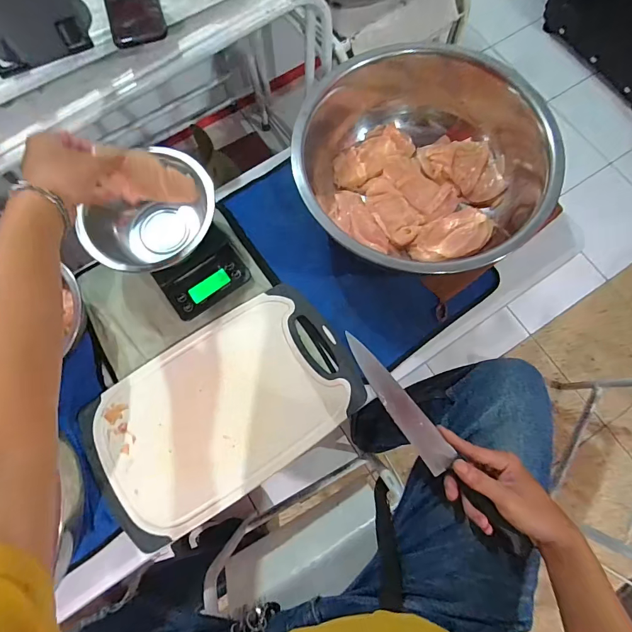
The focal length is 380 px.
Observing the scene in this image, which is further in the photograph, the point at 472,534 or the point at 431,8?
the point at 431,8

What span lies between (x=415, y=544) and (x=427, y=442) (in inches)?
5.44

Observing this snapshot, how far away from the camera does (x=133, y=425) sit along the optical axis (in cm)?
54.8

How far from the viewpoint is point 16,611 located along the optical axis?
0.18 m

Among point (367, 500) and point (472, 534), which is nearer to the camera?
point (472, 534)

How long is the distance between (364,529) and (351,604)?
0.11 meters

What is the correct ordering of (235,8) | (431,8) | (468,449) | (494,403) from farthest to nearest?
(431,8), (235,8), (494,403), (468,449)

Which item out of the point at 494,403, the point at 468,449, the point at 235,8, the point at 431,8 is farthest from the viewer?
the point at 431,8

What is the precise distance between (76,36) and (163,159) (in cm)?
17.3

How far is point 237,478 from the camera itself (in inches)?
20.76

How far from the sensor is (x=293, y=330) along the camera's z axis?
0.58 meters

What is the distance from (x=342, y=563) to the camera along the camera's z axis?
0.54 metres

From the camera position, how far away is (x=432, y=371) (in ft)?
3.44

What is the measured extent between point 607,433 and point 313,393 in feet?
2.97

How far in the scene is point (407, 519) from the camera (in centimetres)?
51.5

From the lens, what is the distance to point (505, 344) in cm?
107.3

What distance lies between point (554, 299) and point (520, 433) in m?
0.81

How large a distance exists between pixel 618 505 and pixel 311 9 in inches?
49.40

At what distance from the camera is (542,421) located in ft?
1.61

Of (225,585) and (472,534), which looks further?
(225,585)

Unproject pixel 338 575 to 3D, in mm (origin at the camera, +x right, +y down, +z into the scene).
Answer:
(32, 366, 535)

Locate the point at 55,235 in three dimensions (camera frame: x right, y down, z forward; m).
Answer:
(-0.241, -0.075, 0.351)

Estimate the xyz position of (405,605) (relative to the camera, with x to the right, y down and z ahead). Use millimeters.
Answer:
(106, 345, 453)
